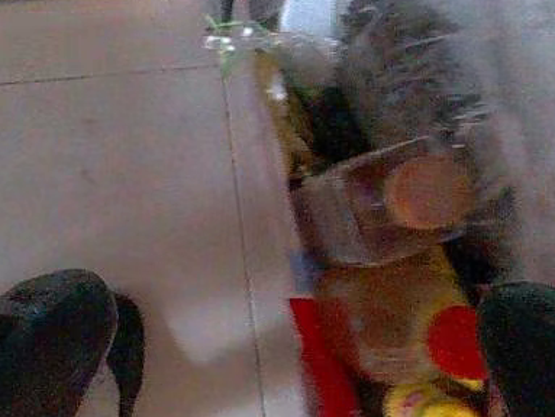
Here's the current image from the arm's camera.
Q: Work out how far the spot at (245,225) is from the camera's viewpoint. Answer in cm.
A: 63.4 cm
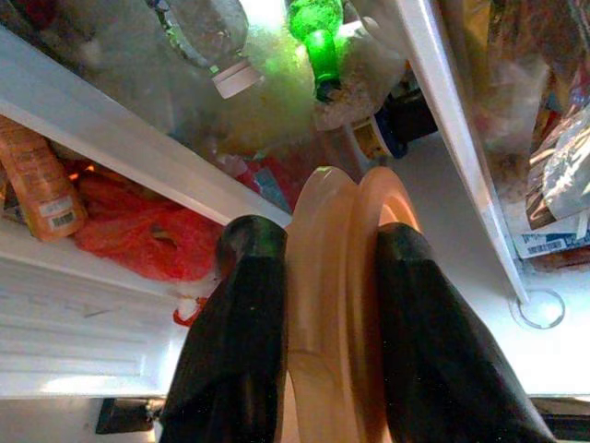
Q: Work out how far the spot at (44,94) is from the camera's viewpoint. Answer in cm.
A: 16.6 cm
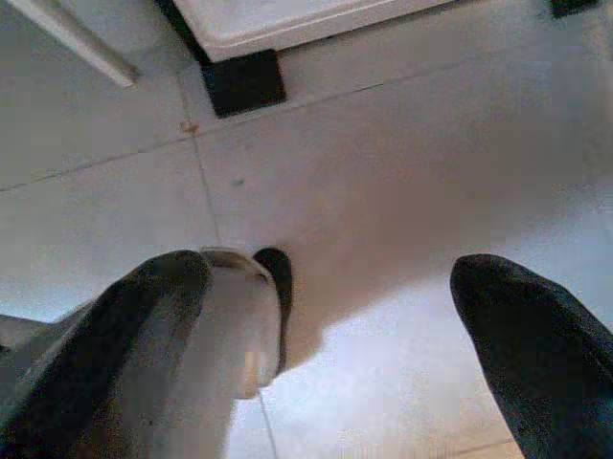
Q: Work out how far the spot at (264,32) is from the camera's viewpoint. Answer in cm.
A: 54.9 cm
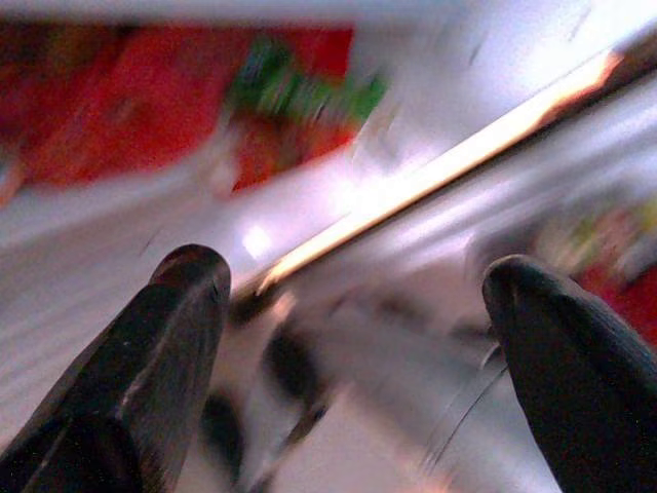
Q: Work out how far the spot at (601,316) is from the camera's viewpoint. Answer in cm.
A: 7.0 cm
